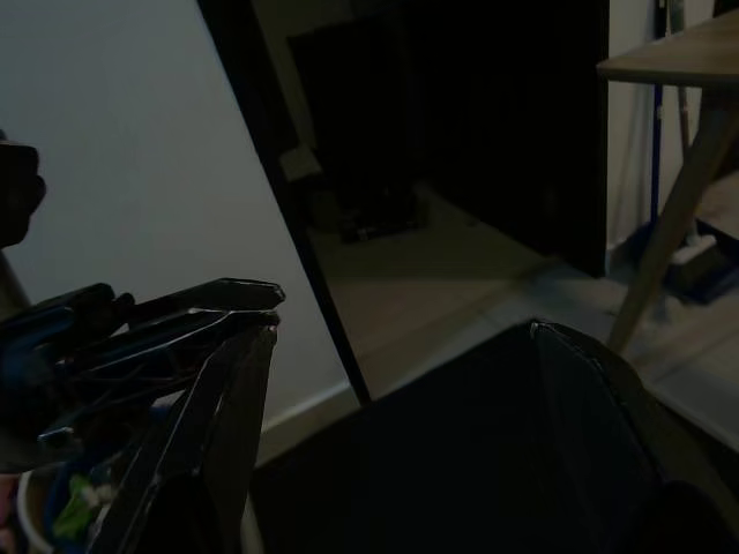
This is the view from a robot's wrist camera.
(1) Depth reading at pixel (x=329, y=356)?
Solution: 106.3 centimeters
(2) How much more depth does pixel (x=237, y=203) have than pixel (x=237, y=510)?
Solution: 76.5 centimeters
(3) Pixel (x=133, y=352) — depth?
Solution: 14.1 centimeters
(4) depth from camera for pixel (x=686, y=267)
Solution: 118.8 centimeters
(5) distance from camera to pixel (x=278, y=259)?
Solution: 91.7 centimeters
